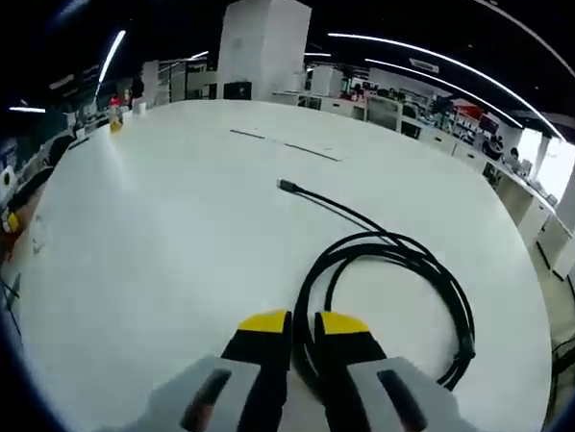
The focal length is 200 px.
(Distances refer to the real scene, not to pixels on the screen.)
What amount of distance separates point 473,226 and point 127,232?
0.485 meters

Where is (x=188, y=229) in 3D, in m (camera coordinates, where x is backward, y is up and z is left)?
(-0.184, -0.012, 0.098)

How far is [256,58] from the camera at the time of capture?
7.582 ft

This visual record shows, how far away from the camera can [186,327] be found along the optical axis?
10.8cm

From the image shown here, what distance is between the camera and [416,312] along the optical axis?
12.3cm

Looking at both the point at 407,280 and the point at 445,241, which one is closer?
the point at 407,280

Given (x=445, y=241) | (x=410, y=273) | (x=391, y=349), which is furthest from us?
(x=445, y=241)

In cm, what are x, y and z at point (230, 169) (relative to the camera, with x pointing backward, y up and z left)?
(-29.5, 7.0, 8.7)

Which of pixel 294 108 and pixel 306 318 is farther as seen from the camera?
pixel 294 108

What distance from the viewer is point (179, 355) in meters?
0.091

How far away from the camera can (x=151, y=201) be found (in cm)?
21.8

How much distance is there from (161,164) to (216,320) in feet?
1.034

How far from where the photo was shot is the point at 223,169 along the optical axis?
292 mm

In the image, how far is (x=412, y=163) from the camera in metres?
0.429

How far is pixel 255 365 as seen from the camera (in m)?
0.061

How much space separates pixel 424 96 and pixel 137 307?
20.876ft

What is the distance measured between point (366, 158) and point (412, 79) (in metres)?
6.027

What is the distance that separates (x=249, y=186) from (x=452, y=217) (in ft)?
1.017

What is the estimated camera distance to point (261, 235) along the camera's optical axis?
0.185 meters

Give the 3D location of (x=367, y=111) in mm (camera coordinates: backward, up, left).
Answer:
(-1748, 1075, -790)

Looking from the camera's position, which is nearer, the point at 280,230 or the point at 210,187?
the point at 280,230

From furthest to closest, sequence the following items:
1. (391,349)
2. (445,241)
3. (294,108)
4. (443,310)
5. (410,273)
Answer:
(294,108) > (445,241) > (410,273) > (443,310) > (391,349)

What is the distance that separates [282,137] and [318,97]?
2115mm
